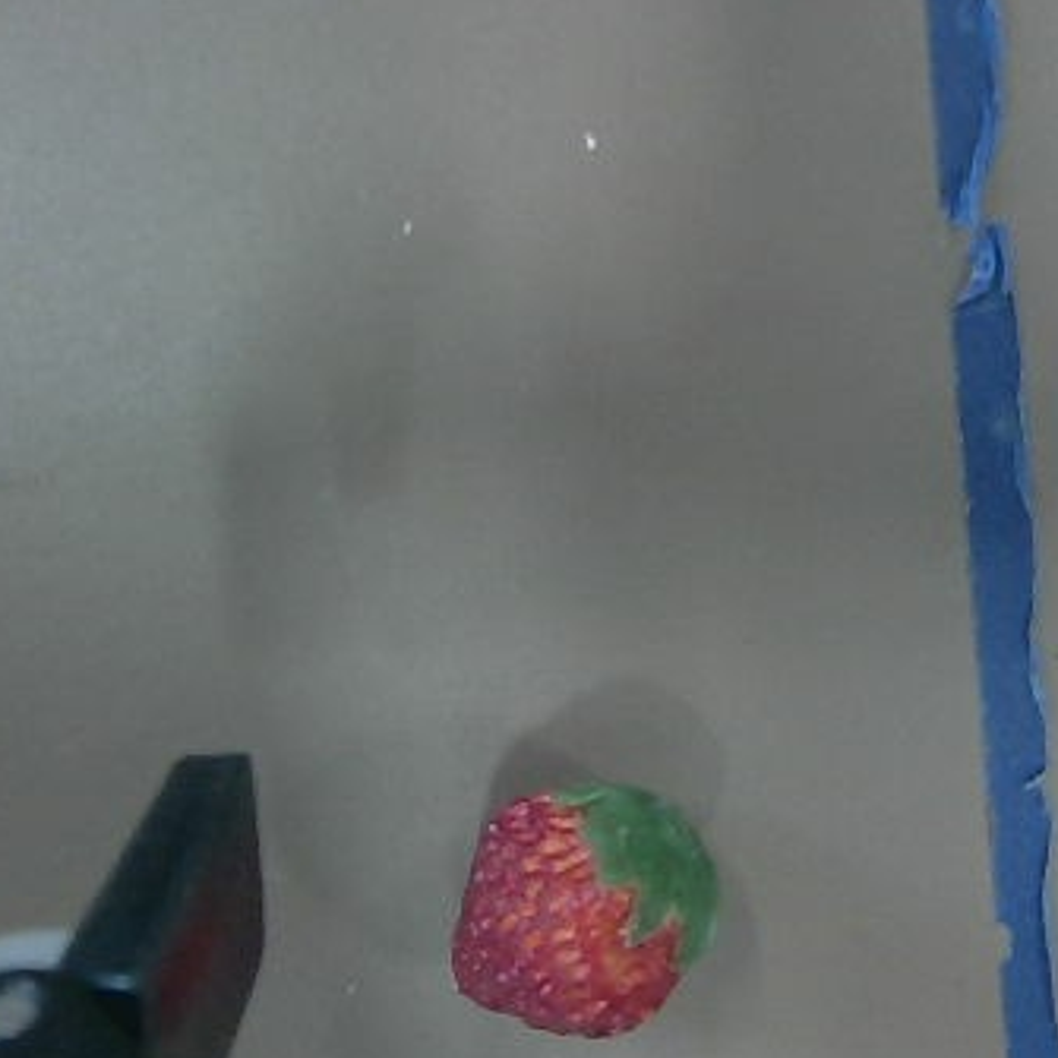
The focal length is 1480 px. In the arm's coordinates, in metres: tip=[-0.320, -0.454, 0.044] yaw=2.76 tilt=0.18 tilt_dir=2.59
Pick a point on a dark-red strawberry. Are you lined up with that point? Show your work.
Dark-red strawberry: at (589, 901)
Spot straight below the gripper: (621, 640)
Error right in the image ≈ -0.008 m
Error up in the image ≈ -0.025 m
Image right, in the arm's axes = (cos(yaw), sin(yaw)) = (cos(2.76), sin(2.76)) = (-0.928, 0.372)
Image up, in the arm's axes = (-sin(yaw), cos(yaw)) = (-0.372, -0.928)
Move = error right × image right + error up × image up = -0.008 × (-0.928, 0.372) + (-0.025) × (-0.372, -0.928) = (0.017, 0.020) m
Target = tip + move = (-0.320, -0.454) + (0.017, 0.020) = (-0.303, -0.434) m
Distance to move = √(0.017² + 0.020²) = 0.026 m
Lined up (within 0.02 m)? 0.026 ≥ 0.02, so no
